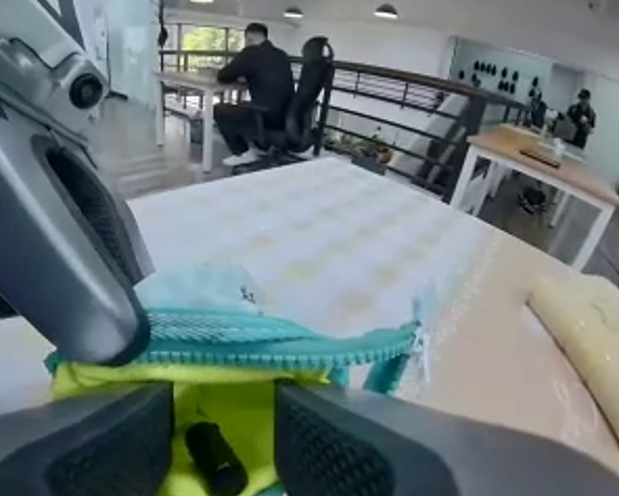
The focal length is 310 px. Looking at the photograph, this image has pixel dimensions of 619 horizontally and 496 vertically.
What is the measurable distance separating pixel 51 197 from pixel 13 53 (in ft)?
0.26

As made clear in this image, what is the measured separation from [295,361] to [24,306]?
9.8cm

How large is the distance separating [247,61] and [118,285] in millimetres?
2574

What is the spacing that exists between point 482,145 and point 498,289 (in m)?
1.44

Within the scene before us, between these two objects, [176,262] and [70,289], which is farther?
[176,262]

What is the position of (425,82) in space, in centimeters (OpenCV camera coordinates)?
(96.0, -125.9, 233.4)

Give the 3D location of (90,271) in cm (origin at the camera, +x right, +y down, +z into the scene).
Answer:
(-7.2, 0.9, 8.8)

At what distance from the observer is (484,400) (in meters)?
0.27

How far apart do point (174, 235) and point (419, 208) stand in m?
0.45

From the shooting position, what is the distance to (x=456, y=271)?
0.45 metres

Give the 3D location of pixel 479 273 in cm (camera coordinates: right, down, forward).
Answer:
(24.6, 3.7, 45.3)

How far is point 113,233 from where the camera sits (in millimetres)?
117

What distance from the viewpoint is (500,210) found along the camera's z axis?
319.7cm

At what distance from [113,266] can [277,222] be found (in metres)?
0.37

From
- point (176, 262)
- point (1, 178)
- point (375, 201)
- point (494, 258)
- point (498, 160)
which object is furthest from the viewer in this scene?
point (498, 160)

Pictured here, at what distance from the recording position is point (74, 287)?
3.35 inches

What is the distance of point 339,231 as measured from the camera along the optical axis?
18.75 inches

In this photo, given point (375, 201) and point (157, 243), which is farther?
point (375, 201)

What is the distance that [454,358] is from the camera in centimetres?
30.7

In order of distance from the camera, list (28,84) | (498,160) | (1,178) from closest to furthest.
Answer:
(1,178) < (28,84) < (498,160)

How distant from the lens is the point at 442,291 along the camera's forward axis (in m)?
0.40

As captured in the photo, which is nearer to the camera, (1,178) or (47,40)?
(1,178)

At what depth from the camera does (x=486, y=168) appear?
2.69 m
